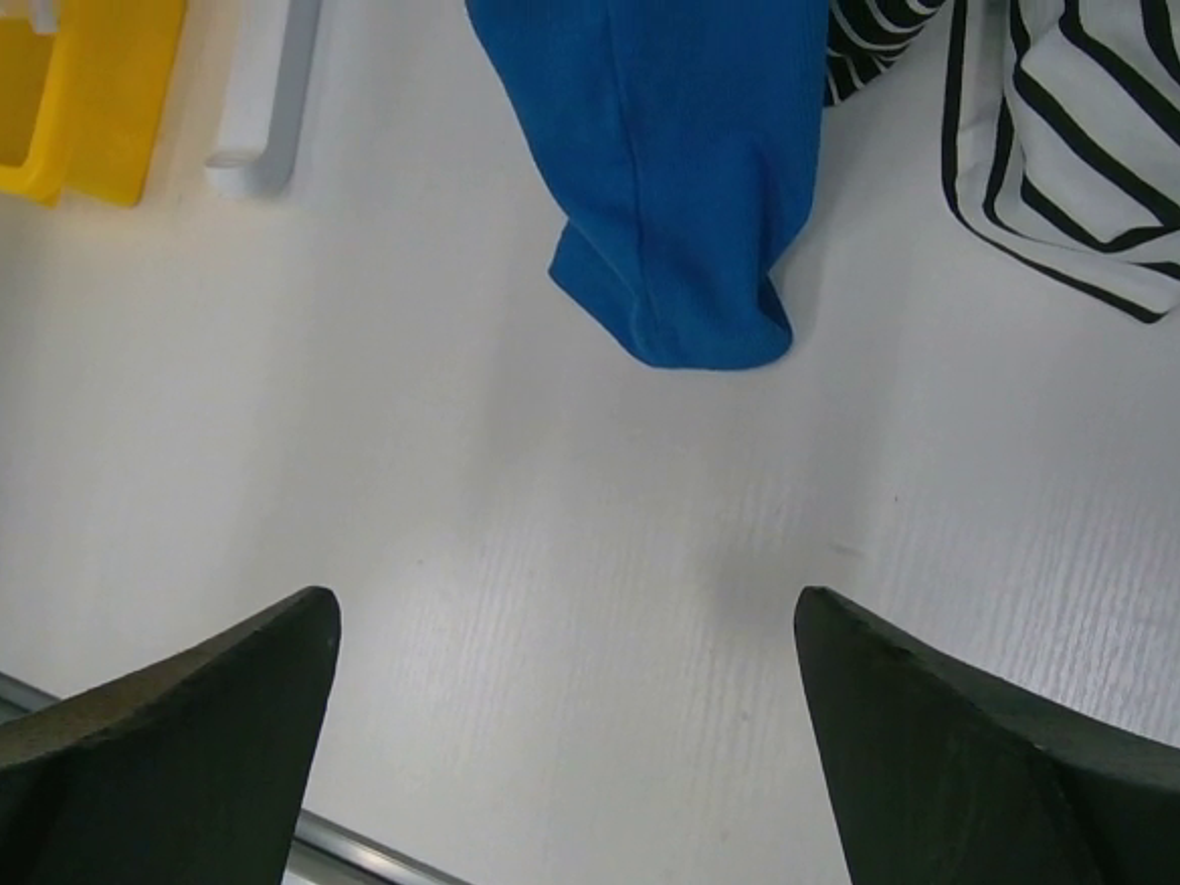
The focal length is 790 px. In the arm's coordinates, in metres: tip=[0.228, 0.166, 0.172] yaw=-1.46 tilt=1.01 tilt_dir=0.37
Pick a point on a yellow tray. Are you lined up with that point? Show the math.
Yellow tray: at (45, 116)
Where the gripper would land if lowered straight down: (729, 583)
Gap right in the picture ≈ -0.299 m
Gap up in the picture ≈ 0.208 m
Picture right, in the arm's axes = (cos(yaw), sin(yaw)) = (cos(-1.46), sin(-1.46)) = (0.111, -0.994)
Picture up, in the arm's axes = (-sin(yaw), cos(yaw)) = (0.994, 0.111)
Move = gap right × picture right + gap up × picture up = -0.299 × (0.111, -0.994) + 0.208 × (0.994, 0.111) = (0.174, 0.320) m
Target = tip + move = (0.228, 0.166) + (0.174, 0.320) = (0.402, 0.486) m
Distance to move = √(0.174² + 0.320²) = 0.364 m
Lined up (within 0.02 m)? 0.364 ≥ 0.02, so no
